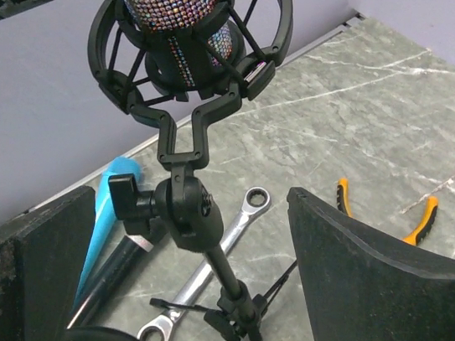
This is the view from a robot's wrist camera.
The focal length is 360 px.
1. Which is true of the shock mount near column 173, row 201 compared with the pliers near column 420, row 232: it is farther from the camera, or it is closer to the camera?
Closer
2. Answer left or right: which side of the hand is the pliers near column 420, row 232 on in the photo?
Right
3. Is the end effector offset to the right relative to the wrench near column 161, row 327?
Yep
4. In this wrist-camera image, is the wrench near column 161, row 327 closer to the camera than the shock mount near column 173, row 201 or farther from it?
Farther
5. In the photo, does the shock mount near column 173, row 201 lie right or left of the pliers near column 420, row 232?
Left
